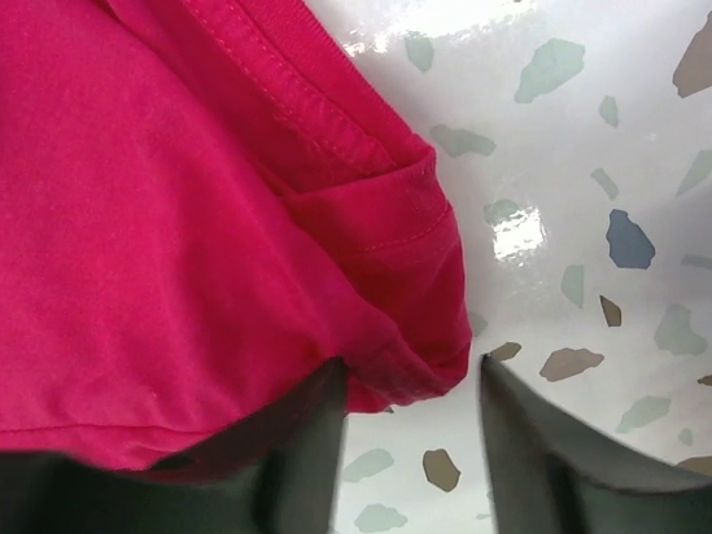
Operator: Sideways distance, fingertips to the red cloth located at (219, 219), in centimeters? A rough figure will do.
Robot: Left 5 centimeters
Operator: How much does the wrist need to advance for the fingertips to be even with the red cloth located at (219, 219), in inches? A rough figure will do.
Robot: ~1 inch
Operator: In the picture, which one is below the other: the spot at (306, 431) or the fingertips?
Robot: The spot at (306, 431)
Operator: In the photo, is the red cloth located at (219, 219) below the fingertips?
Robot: No
